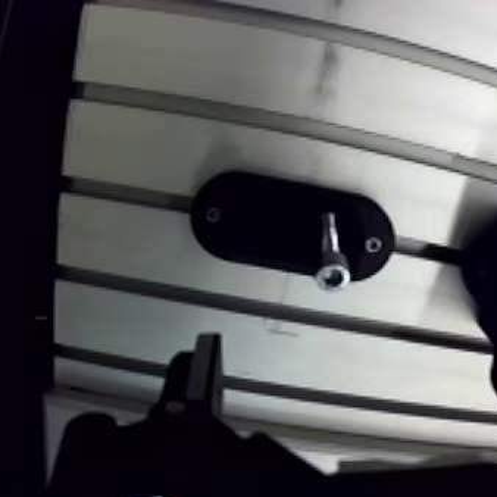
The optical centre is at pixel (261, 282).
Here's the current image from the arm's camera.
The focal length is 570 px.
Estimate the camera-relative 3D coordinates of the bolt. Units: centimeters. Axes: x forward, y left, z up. 25.0, -3.1, 1.3
